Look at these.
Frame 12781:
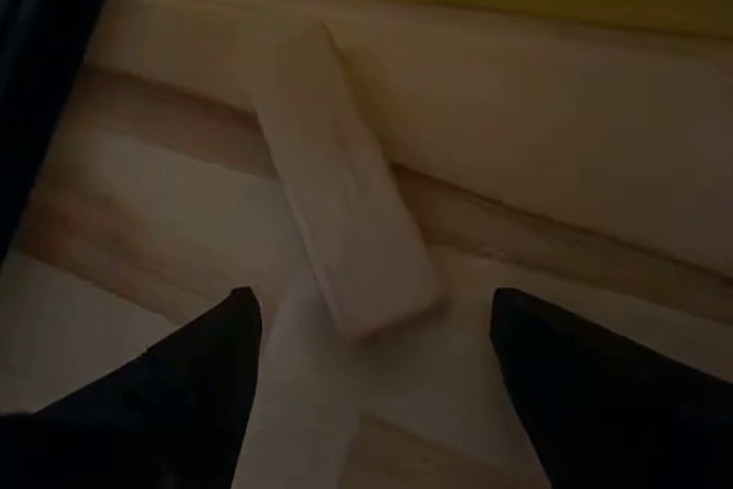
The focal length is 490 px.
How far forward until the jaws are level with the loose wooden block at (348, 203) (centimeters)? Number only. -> 1.0
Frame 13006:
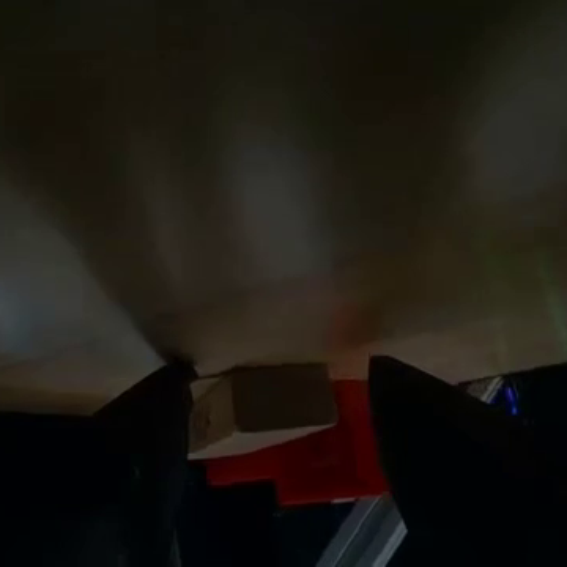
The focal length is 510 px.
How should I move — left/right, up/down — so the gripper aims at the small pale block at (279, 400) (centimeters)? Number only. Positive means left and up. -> (0.0, -0.7)
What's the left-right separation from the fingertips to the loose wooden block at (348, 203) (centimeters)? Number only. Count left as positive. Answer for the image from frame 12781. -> 0.8
